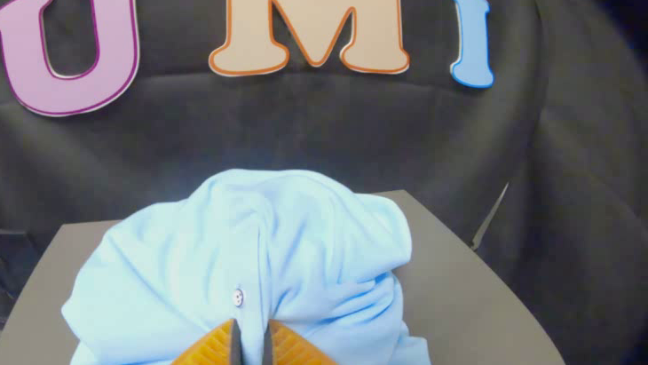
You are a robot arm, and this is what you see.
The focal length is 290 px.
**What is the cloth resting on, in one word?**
Table

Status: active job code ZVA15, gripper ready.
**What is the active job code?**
The active job code is ZVA15.

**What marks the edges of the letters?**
Thin coloured outlines

**What depth would a depth sensor at the camera report for the grey board at (x=481, y=322) in mm? Format: JSON**
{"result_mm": 169}

**What depth would a depth sensor at the camera report for pixel (x=401, y=15) in mm? Format: JSON**
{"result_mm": 400}

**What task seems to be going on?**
Handling or folding a garment

